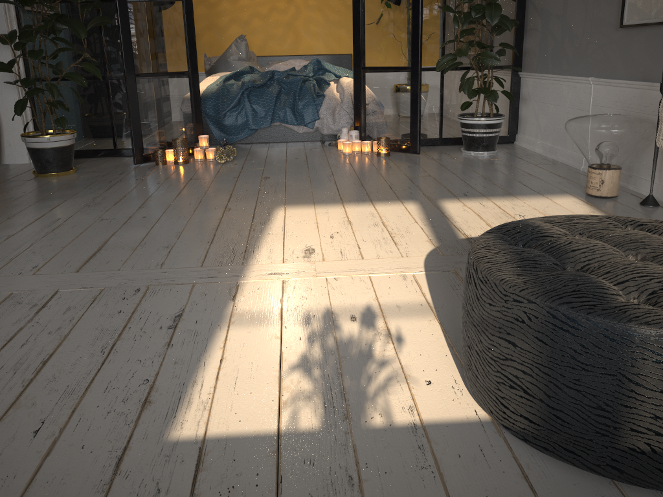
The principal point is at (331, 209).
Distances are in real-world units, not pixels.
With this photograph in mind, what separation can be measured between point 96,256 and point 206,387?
1191 mm

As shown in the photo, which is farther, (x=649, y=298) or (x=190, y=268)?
(x=190, y=268)

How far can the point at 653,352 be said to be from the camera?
0.95 meters

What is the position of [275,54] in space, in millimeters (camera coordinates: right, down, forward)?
(-699, -1940, 7150)

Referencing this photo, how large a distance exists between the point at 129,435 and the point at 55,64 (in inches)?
159

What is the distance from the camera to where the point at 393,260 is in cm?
222

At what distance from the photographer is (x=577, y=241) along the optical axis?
51.5 inches

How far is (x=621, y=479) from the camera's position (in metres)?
1.03

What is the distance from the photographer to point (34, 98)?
14.9 ft

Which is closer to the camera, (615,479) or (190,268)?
(615,479)

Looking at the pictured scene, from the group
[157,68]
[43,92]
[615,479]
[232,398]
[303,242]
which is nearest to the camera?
[615,479]

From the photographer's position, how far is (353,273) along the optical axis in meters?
2.10

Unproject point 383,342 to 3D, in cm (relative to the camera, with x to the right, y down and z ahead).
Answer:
(15, 37, 160)

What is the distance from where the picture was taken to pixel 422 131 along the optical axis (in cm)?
484

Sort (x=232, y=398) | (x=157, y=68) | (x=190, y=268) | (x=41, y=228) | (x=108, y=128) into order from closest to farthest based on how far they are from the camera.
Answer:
(x=232, y=398) < (x=190, y=268) < (x=41, y=228) < (x=157, y=68) < (x=108, y=128)

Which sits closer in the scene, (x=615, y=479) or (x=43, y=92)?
(x=615, y=479)

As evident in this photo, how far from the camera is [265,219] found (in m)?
2.84

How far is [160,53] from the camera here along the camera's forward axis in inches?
170

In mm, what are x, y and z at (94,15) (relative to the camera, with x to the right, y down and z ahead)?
(-1829, -1501, 4427)

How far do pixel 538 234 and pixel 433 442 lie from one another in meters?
0.56

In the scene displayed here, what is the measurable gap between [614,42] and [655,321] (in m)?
2.93

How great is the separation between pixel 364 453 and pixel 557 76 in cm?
360

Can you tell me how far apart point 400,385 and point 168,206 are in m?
2.07
